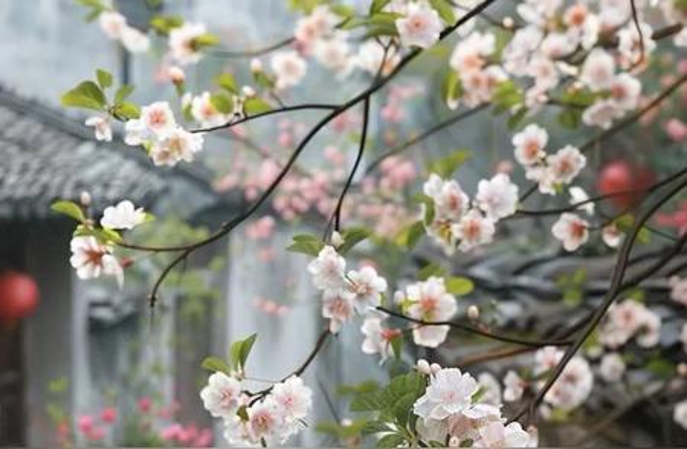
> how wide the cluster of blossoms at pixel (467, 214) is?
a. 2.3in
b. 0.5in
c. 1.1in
a
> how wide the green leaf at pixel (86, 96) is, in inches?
0.6in
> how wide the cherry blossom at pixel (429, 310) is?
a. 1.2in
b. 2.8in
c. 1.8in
a
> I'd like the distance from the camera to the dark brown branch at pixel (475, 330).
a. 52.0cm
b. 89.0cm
b
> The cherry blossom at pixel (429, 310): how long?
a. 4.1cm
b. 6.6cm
a
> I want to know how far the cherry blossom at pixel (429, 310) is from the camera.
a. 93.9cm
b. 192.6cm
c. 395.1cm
a
